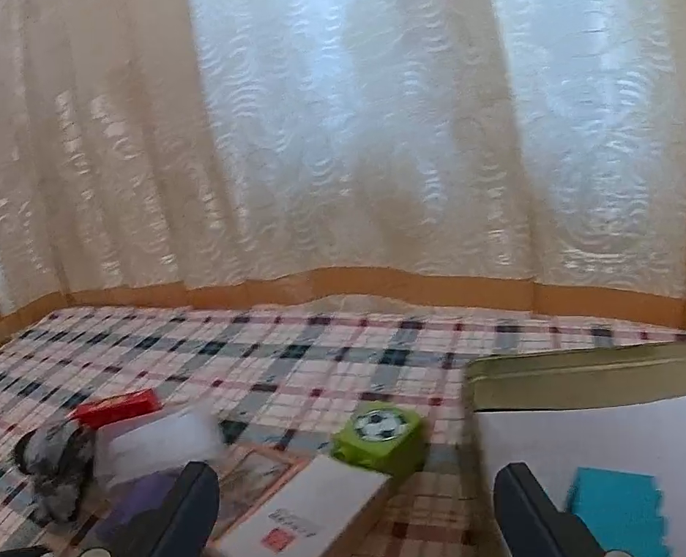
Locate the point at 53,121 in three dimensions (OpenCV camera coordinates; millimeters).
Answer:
(-357, -212, 455)

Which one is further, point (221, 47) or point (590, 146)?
point (221, 47)

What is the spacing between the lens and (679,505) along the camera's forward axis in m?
0.16

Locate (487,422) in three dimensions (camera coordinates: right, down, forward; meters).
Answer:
(0.082, 0.079, 0.233)

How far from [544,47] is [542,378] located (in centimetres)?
25.3

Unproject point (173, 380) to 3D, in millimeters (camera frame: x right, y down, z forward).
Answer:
(-141, 81, 348)

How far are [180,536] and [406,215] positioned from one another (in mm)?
349

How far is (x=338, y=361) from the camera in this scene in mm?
349

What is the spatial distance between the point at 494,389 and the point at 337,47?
324 mm

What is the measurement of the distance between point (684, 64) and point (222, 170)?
1.375 feet

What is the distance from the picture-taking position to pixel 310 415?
0.28 m

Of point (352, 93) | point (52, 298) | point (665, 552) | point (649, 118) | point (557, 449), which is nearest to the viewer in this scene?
point (665, 552)

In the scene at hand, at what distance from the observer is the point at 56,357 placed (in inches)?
16.59

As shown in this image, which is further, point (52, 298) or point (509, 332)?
point (52, 298)

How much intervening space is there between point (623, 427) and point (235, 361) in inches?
11.80

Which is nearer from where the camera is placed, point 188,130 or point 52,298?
point 188,130

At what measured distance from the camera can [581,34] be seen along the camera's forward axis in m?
0.28

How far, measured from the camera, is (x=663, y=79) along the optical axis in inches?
10.14

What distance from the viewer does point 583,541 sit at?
0.07 m

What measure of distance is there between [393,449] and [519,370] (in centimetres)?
8.5

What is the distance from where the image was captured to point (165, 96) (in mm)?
393

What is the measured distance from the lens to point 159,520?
0.254 feet

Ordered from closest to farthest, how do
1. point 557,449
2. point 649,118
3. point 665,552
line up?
point 665,552 → point 557,449 → point 649,118
